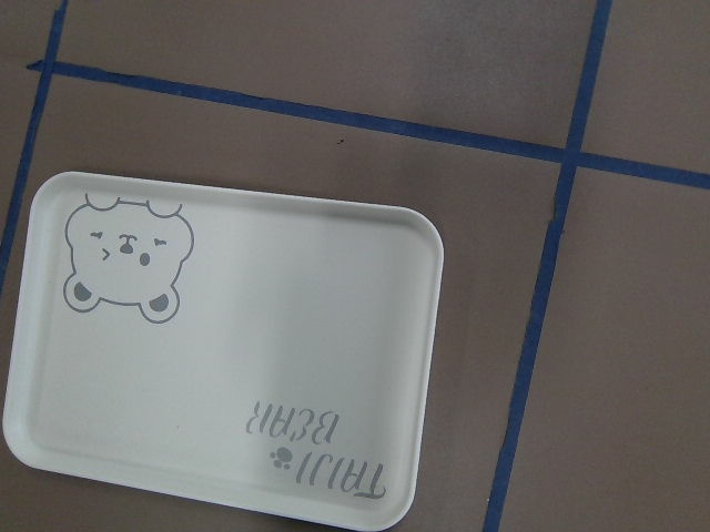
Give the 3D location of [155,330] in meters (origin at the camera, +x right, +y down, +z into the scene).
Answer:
(-0.149, 0.049, 0.381)

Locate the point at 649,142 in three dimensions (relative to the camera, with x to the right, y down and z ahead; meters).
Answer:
(0.199, -0.083, 0.347)

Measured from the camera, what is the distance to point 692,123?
34.5 centimetres

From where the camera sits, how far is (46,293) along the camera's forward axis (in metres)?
0.389

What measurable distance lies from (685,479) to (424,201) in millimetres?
253

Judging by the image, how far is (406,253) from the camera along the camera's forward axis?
1.180ft

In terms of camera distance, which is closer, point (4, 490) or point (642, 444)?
point (642, 444)

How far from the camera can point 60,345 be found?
1.271 ft

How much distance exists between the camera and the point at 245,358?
0.372 m

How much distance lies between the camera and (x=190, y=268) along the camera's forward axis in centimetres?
38.0

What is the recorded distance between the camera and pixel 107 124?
39.4 centimetres

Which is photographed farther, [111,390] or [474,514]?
[111,390]

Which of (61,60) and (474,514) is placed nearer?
(474,514)

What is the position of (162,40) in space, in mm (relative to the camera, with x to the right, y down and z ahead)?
(-148, -172, 392)

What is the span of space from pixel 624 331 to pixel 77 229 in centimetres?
40.2

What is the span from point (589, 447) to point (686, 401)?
0.070 m

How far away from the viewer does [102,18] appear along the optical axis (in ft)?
1.308

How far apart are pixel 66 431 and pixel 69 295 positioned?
0.102 m

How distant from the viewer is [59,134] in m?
0.399

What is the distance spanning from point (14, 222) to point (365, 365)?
0.295m

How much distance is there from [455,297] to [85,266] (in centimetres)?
27.7
